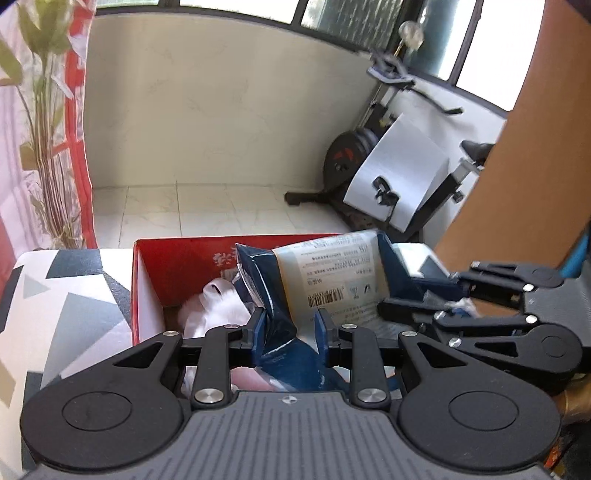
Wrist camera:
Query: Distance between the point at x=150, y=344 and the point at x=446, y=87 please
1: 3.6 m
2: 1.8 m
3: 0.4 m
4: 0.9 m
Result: 2
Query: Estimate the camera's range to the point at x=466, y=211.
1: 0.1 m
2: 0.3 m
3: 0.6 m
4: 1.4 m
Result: 3
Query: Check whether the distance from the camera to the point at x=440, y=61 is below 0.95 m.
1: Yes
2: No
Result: 2
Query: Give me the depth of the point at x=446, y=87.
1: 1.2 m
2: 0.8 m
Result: 1
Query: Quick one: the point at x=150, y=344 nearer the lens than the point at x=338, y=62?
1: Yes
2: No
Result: 1
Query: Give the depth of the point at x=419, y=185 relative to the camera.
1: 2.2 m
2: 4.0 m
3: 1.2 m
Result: 3
